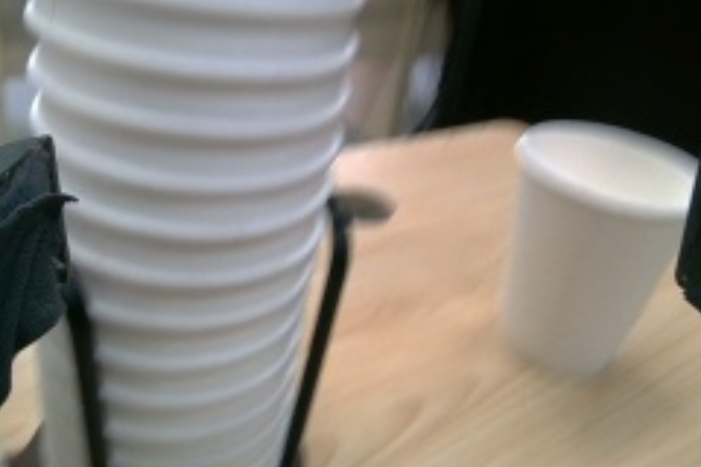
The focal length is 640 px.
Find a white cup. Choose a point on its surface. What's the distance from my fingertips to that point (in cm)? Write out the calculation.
Where the fingertips would meet: at (359, 193), depth ≈ 11.4 cm
White cup: at (571, 310), depth ≈ 30.5 cm
Ahead = object depth - fingertip depth = 30.5 - 11.4 = 19.1 cm
Right of the fingertips ≈ 11.8 cm
Down from the fingertips ≈ 6.9 cm
Straight-line distance = sqrt(ahead^2 + right^2 + down^2) = sqrt(19.1^2 + 11.8^2 + 6.9^2) = 23.5 cm
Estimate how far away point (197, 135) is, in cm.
14.2
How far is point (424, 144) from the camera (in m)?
0.581
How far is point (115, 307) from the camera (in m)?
0.162
